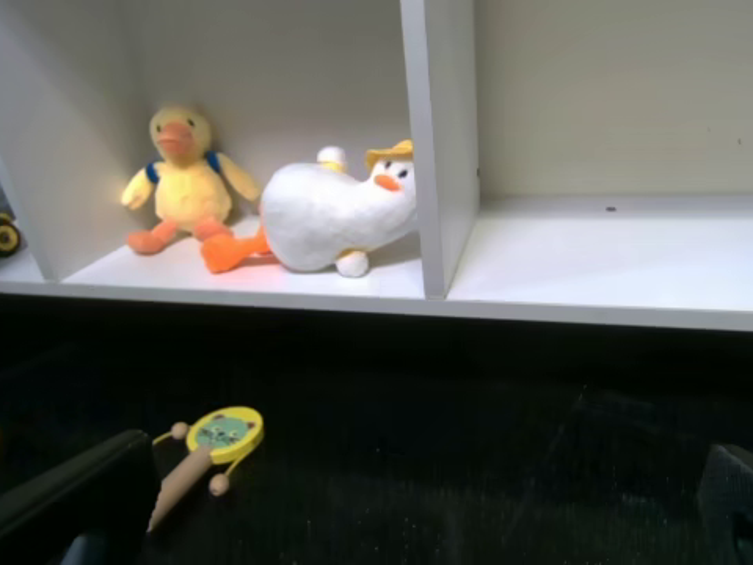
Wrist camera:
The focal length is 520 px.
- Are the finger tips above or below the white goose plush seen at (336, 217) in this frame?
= below
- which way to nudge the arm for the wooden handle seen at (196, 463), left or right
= left
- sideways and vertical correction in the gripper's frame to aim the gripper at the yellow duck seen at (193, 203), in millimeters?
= left 189, down 74
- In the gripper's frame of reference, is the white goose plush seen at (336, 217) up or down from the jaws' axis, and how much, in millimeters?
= down 48
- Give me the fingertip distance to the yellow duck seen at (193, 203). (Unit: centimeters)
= 40.8
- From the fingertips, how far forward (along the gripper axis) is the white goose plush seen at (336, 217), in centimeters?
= 25.0
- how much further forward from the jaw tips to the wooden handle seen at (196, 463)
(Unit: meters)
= 0.150
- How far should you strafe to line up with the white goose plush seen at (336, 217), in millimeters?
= left 48
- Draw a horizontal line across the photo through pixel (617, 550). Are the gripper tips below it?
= no
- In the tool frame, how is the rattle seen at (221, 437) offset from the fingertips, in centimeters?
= left 12.2, down 17.3, forward 17.4
